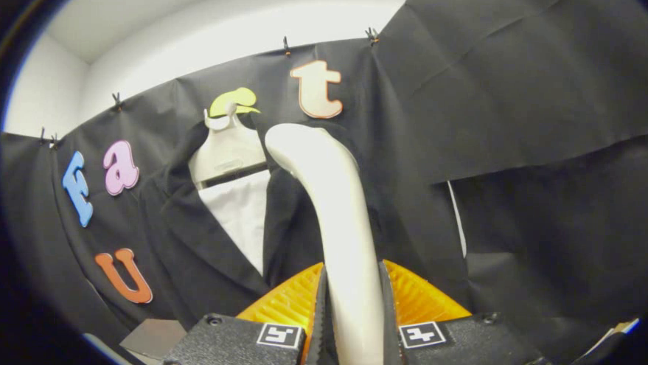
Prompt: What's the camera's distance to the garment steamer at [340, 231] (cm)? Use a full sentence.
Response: The z-distance from the camera to the garment steamer at [340, 231] is 12.7 centimetres.

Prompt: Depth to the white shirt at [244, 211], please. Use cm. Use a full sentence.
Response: Looking through the camera, the white shirt at [244, 211] is about 32.1 centimetres away.

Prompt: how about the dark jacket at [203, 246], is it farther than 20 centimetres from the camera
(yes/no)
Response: yes

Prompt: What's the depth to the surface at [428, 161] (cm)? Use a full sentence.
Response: The depth at the surface at [428, 161] is 76.7 centimetres.

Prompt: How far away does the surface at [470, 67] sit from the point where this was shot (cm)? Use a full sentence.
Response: Looking through the camera, the surface at [470, 67] is about 44.7 centimetres away.

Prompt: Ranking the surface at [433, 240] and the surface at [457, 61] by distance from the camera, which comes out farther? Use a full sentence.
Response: For the surface at [433, 240] versus the surface at [457, 61], the deeper object is the surface at [433, 240].

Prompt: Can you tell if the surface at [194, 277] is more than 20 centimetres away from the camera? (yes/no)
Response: yes

